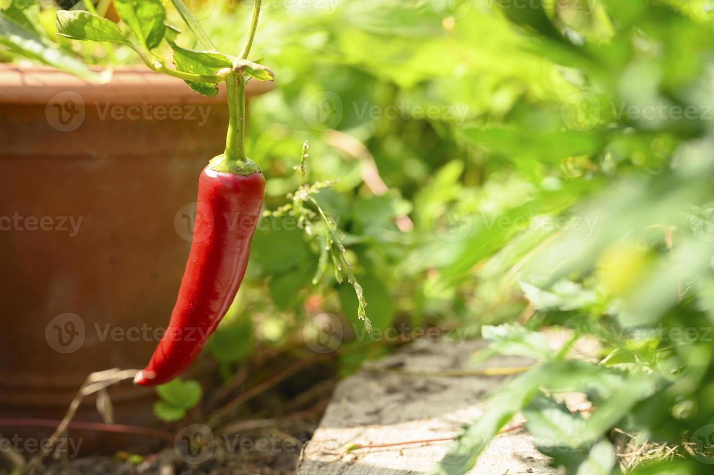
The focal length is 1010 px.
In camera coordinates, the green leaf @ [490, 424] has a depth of 0.380 metres.
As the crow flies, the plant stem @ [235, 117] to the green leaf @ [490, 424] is 0.159 metres.
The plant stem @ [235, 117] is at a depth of 0.414 metres.
